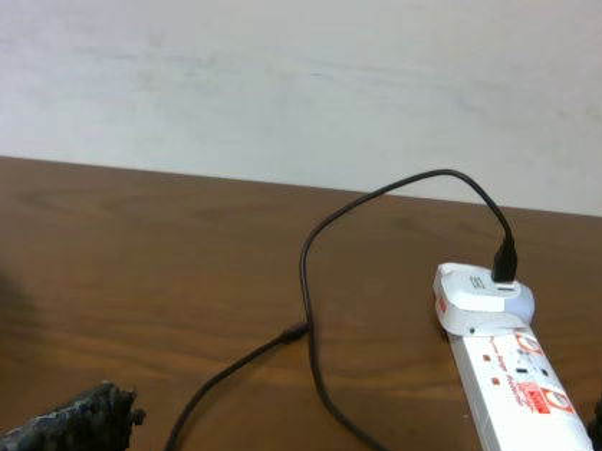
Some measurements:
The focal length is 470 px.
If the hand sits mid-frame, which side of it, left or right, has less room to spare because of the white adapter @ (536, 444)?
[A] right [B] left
A
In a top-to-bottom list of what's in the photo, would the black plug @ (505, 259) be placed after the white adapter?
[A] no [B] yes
A
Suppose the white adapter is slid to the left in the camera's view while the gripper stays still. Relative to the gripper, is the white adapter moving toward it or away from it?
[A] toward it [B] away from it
A
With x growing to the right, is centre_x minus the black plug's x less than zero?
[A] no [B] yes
B
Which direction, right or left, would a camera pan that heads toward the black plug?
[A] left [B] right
B
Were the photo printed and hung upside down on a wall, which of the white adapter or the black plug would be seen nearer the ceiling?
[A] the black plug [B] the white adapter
B
